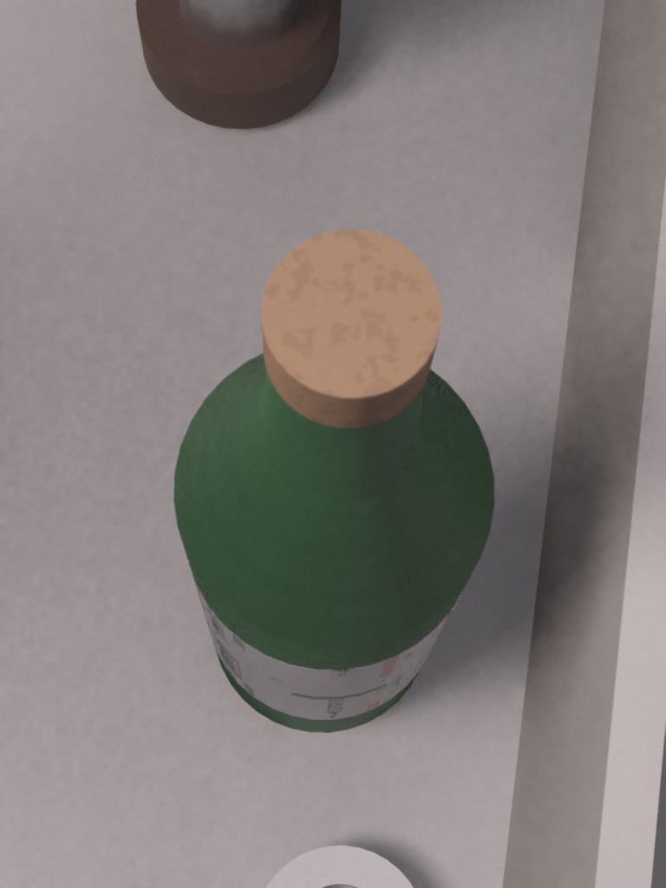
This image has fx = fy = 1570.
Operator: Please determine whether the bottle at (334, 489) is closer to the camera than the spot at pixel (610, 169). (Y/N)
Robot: Y
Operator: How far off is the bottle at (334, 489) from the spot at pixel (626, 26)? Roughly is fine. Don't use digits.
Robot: two hundred ninety-six millimetres
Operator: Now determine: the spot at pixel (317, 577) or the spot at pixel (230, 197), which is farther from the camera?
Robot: the spot at pixel (230, 197)
